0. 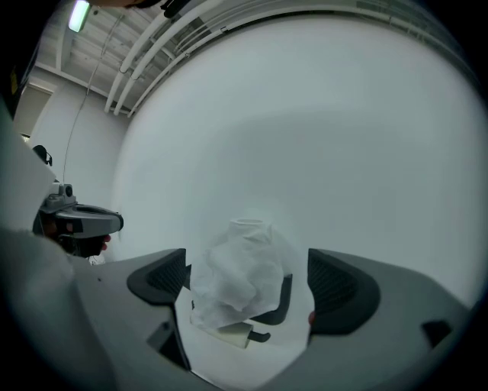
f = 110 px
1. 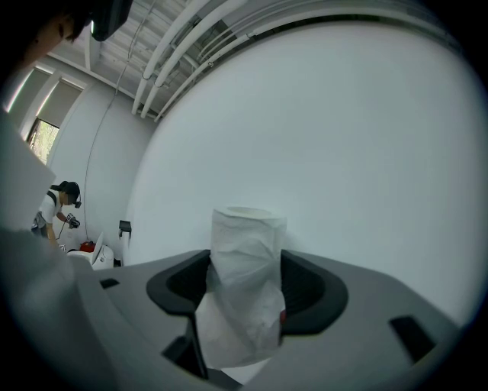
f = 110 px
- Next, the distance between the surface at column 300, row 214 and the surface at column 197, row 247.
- around 17.9cm
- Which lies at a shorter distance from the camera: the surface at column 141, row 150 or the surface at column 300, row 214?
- the surface at column 300, row 214
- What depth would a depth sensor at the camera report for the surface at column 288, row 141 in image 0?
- around 19.0cm
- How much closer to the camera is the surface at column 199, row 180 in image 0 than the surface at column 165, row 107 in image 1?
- 81.1cm
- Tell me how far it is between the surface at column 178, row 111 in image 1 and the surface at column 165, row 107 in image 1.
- around 80.2cm
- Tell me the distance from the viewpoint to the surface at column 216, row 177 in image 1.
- around 20.5cm
